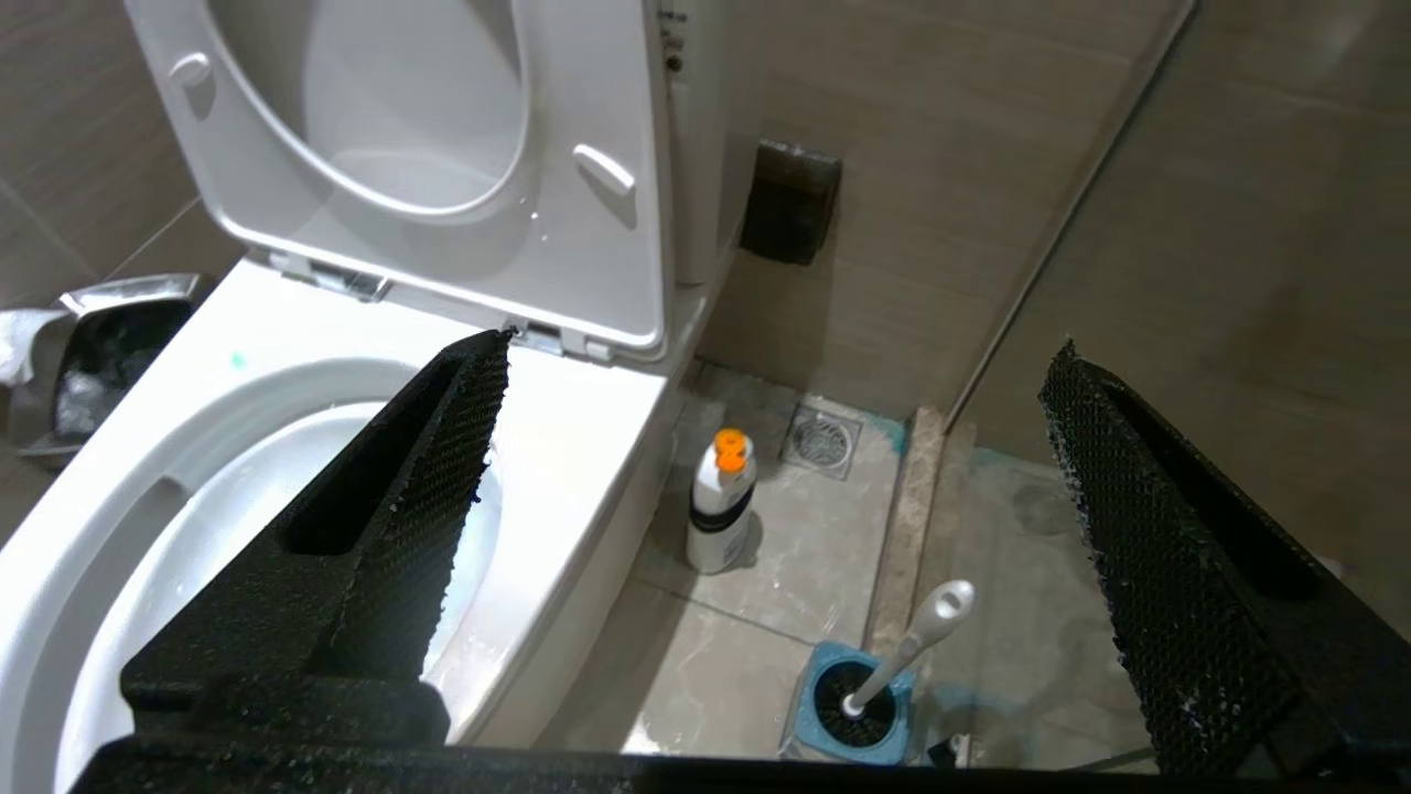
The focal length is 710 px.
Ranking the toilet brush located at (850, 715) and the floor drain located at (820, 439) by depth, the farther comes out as the floor drain.
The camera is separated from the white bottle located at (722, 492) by twenty-nine inches.
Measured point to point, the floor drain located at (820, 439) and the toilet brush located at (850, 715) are seventeen inches apart.
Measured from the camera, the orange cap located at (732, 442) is twenty-eight inches away.
